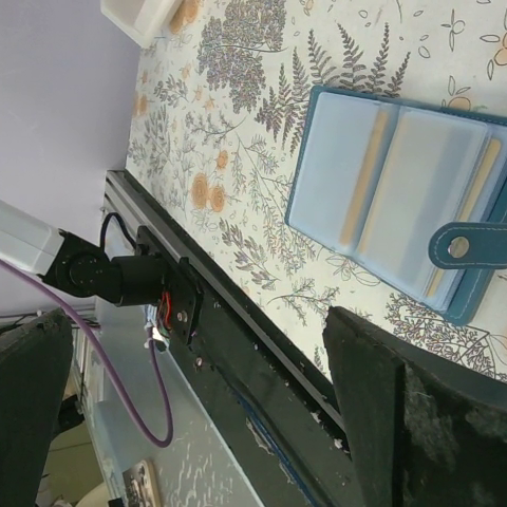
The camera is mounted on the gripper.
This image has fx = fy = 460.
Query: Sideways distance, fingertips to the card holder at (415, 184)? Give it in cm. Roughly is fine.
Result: 12 centimetres right
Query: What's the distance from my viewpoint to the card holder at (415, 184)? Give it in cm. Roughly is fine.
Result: 25 centimetres
